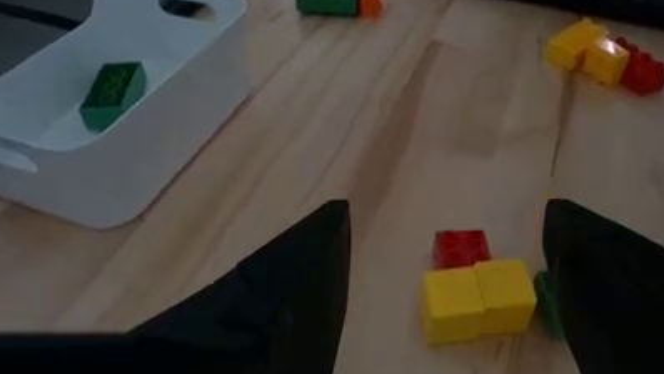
Q: Across the image, toward the green block at (120, 82), which way does the yellow block at (509, 299) need to go? Left or right?
A: left
Q: For the red block at (461, 247) to reach the location of the yellow block at (509, 299), what distances along the camera's left/right, up/down and forward/back are needed?
A: right 2.3 cm, down 2.1 cm, back 3.7 cm
Q: To drag the green block at (120, 82) across to the red block at (461, 247), does it go up or down in the image?
A: down
Q: The yellow block at (509, 299) is staying where it is; to get the green block at (120, 82) there, must it go farther from the camera or closer to it?
A: closer
